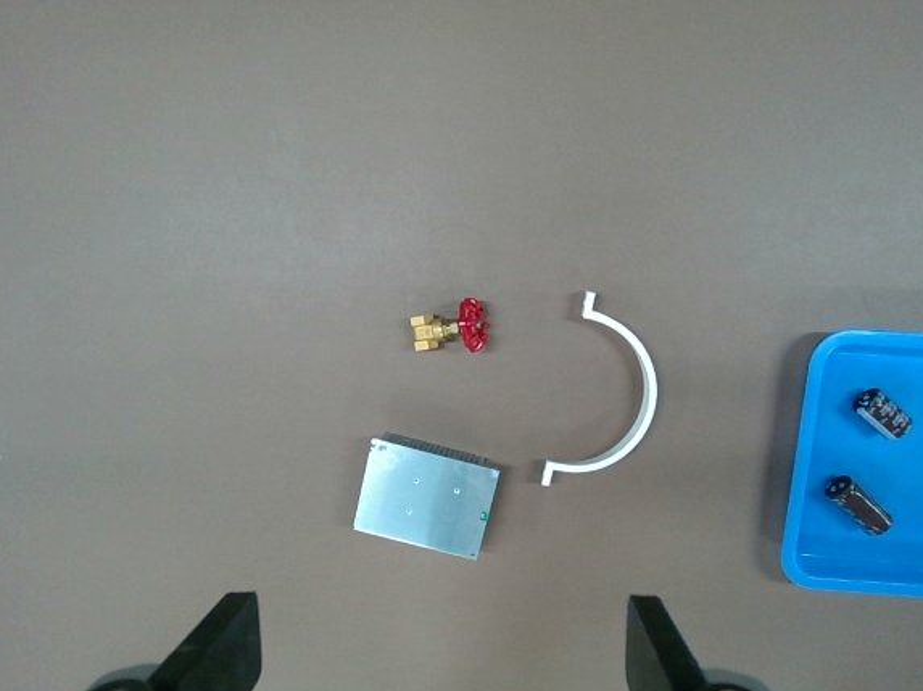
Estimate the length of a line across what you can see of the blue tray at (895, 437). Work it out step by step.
Actual size ≈ 26.2 cm
Endpoints: (885, 593), (902, 334)
Size in the image = √((902 − 885)² + (593 − 334)²) = 260 px
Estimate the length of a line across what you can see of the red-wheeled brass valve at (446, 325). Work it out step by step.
Actual size ≈ 7.5 cm
Endpoints: (411, 325), (487, 325)
Size in the image = 487 − 411 = 76 px
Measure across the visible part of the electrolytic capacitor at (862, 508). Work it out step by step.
Actual size ≈ 7.0 cm
Endpoints: (831, 480), (886, 530)
Size in the image = √((886 − 831)² + (530 − 480)²) = 74 px
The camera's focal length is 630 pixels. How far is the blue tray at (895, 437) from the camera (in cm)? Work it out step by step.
Depth = focal length × actual size / size in the image = 630 × 26.2 / 260 = 63.5 cm
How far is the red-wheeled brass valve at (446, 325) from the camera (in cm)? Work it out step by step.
Depth = focal length × actual size / size in the image = 630 × 7.5 / 76 = 62.2 cm
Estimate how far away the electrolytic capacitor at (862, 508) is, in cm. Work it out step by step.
Depth = focal length × actual size / size in the image = 630 × 7.0 / 74 = 59.6 cm
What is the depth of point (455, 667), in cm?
69.3
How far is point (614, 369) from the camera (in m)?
0.63
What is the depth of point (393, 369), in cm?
64.2
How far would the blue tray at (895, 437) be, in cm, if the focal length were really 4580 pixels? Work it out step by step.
Depth = focal length × actual size / size in the image = 4580 × 26.2 / 260 = 461.5 cm
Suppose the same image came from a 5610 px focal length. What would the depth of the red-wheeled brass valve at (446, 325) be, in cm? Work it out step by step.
Depth = focal length × actual size / size in the image = 5610 × 7.5 / 76 = 553.6 cm
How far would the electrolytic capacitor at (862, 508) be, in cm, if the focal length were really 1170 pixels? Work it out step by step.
Depth = focal length × actual size / size in the image = 1170 × 7.0 / 74 = 110.7 cm
